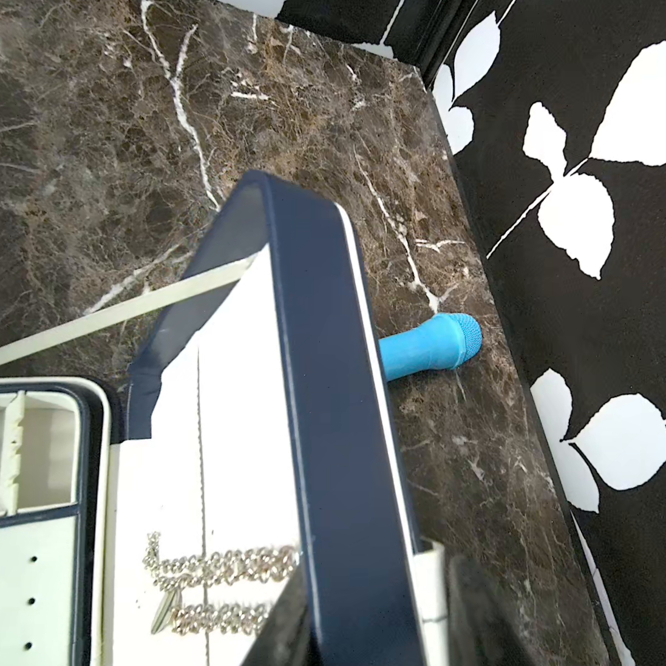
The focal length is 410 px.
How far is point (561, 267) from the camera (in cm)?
41.0
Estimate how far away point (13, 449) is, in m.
0.181
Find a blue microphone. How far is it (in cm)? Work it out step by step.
Pixel: (443, 341)
Endpoints: (426, 321), (436, 369)
Size in the image = sqrt((436 - 426)**2 + (369 - 321)**2) = 49 px
True size ~ 4.0 cm
Depth = focal length * true size / size in the image = 410 * 4.0 / 49 = 33.5 cm
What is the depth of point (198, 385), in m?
0.160
